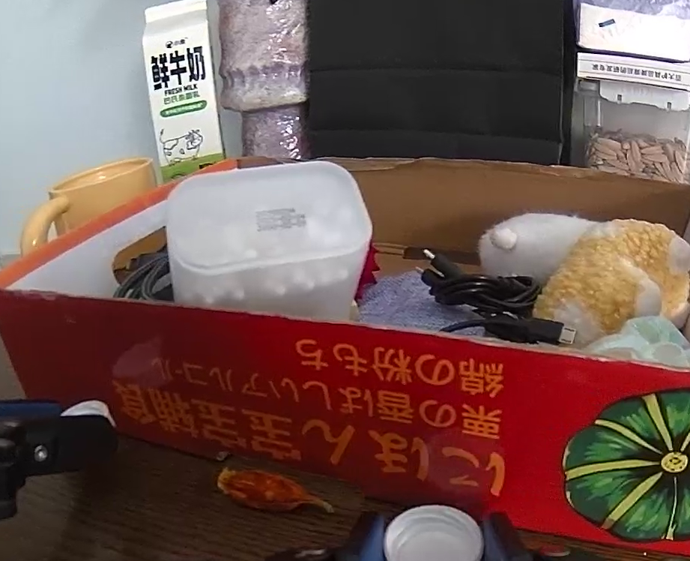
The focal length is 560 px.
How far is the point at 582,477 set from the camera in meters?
0.137

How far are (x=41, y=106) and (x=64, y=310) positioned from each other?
934 millimetres

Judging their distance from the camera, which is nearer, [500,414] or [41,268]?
[500,414]

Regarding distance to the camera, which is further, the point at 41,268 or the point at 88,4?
the point at 88,4

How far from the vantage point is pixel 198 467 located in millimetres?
202

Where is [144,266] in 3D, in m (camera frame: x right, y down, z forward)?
(-0.110, -0.011, 0.292)

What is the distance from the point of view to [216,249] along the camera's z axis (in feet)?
0.528

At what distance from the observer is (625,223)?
0.816 feet

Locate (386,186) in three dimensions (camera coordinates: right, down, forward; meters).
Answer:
(0.026, -0.063, 0.370)

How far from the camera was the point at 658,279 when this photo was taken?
8.78 inches

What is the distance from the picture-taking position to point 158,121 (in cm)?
56.9

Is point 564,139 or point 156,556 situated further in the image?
point 564,139

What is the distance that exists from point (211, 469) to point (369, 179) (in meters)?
0.231

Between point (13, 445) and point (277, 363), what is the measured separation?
80 millimetres

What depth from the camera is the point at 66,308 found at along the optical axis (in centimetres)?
19.5

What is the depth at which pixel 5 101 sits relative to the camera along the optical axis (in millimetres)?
968

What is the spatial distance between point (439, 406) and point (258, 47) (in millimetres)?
506

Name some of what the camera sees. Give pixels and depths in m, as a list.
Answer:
- orange candy (268, 490): 0.173 m
- red box (402, 432): 0.156 m
